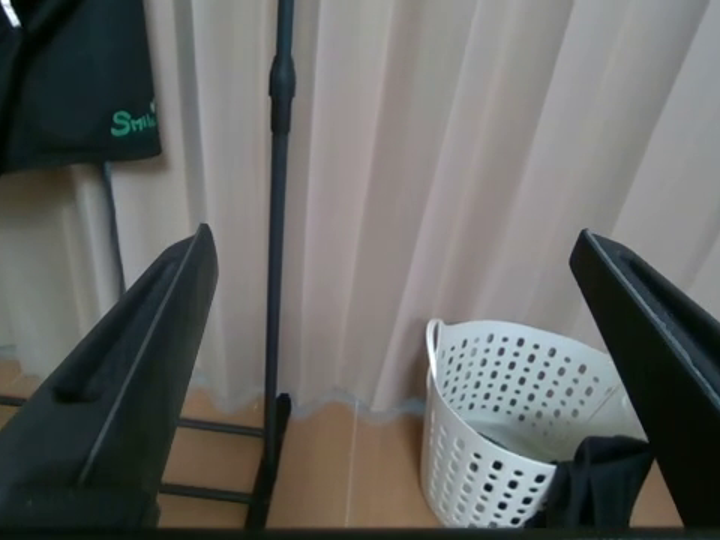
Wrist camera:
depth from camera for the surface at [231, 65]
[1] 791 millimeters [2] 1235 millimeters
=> 1
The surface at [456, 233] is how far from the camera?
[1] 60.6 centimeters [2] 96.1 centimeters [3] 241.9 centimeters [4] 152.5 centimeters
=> 2
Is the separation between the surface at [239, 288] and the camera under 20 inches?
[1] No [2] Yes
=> 1
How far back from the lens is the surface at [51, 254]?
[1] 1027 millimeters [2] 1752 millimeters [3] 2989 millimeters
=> 1
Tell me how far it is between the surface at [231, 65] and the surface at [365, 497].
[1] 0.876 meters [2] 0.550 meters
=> 1
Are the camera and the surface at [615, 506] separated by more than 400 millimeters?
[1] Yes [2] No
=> 1
